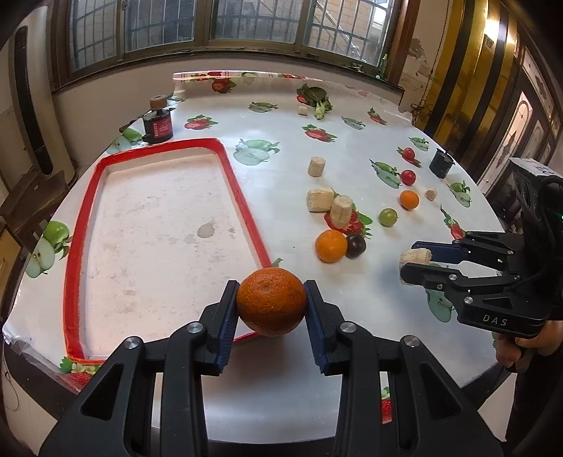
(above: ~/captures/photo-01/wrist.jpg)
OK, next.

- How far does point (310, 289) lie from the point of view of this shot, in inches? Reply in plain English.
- The depth of point (310, 289) is 4.3 in.
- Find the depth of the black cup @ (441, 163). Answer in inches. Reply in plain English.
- The depth of the black cup @ (441, 163) is 16.6 in.
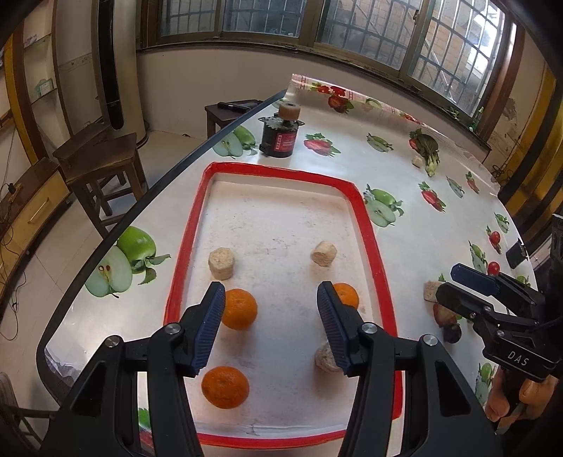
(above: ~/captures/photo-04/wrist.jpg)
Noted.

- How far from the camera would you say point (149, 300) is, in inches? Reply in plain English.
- In this image, the depth of point (149, 300) is roughly 7.1 in.
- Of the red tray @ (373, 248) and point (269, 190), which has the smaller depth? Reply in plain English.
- In the comparison between the red tray @ (373, 248) and point (269, 190), the closer to the camera is the red tray @ (373, 248).
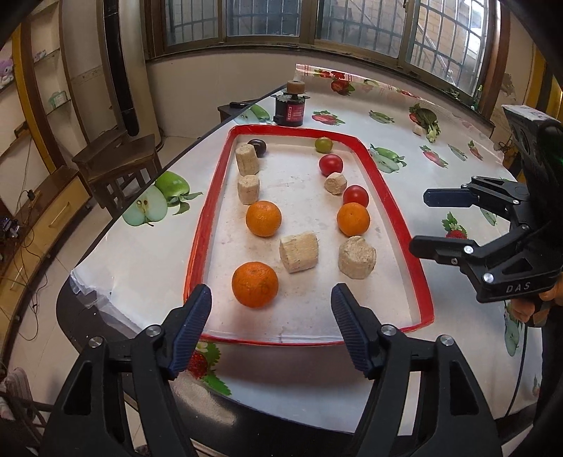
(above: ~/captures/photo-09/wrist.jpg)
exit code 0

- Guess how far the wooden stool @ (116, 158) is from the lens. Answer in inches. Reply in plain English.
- Measured from the camera, the wooden stool @ (116, 158) is 33.1 in away.
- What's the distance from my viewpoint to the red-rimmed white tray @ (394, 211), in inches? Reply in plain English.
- The camera is separated from the red-rimmed white tray @ (394, 211) by 8.7 in.
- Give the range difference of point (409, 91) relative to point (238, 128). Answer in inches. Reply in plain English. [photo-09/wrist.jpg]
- From the camera, point (409, 91) is more distant than point (238, 128) by 24.6 in.
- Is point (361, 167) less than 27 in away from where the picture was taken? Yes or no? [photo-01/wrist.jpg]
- yes
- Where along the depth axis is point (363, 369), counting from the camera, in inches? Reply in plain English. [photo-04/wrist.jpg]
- Point (363, 369) lies at roughly 2.4 in from the camera.
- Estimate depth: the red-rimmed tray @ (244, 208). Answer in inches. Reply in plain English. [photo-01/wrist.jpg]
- From the lens, the red-rimmed tray @ (244, 208) is about 9.3 in away.
